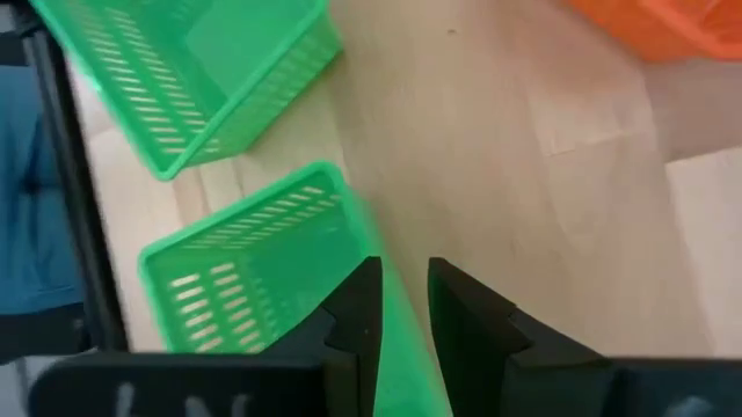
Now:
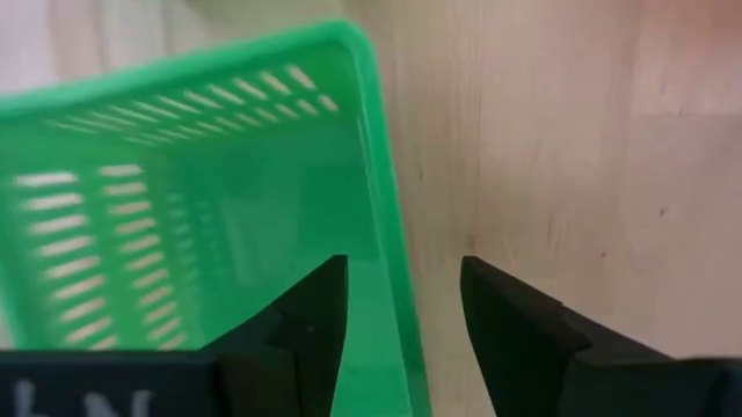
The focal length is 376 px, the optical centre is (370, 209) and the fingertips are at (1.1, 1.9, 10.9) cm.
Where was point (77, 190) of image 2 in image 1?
[199, 285]
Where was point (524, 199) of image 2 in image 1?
[487, 230]
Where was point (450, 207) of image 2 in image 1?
[437, 247]
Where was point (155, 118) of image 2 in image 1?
[238, 231]
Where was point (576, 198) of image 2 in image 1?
[523, 222]
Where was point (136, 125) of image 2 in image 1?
[227, 238]
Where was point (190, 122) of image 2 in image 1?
[258, 228]
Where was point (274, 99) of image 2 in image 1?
[302, 204]
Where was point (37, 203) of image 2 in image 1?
[180, 295]
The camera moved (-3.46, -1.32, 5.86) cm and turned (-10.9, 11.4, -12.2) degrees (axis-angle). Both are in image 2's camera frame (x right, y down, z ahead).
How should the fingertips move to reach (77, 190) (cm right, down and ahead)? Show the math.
Same point in image 1: (199, 285)
Lens distortion: small, but the parallax is too slight for a reliable depth
Estimated depth: about 13.4 cm
Right of the camera: about -10.6 cm
Down from the camera: about -0.7 cm
From the fingertips = (right, down, depth) - fingertips = (-10.6, -0.7, 13.4) - (1.1, 1.9, 10.9) = (-11.7, -2.6, 2.5) cm
If I closed now, would that point be between the fingertips? no
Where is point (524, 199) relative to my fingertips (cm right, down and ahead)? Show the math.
Same point in image 1: (487, 230)
Lens distortion: small
Corrected for the turn = (487, 230) rotated by (10.9, -11.4, 12.2) degrees = (410, 175)
Disparity in x = 410 - 524 = -114 px
Pixels from centre = 410 - 370 = 40 px
Depth = (focal length * move right - pixels from centre * move ahead) / disparity = (376 * (-3.46) - 40 * 5.86) / (-114) = (-1300.96 - 234.4) / (-114) = -1535.36 / (-114) = 13.5 cm
Right of the camera = (x - centre x) * depth / focal length = (524 - 370) * 13.5 / 376 = 5.5 cm
Down from the camera = (y - centre y) * depth / focal length = (199 - 209) * 13.5 / 376 = -0.4 cm
From the fingertips = (right, down, depth) - fingertips = (5.5, -0.4, 13.5) - (1.1, 1.9, 10.9) = (4.4, -2.3, 2.6) cm
If I closed now, would that point be between the fingertips? no
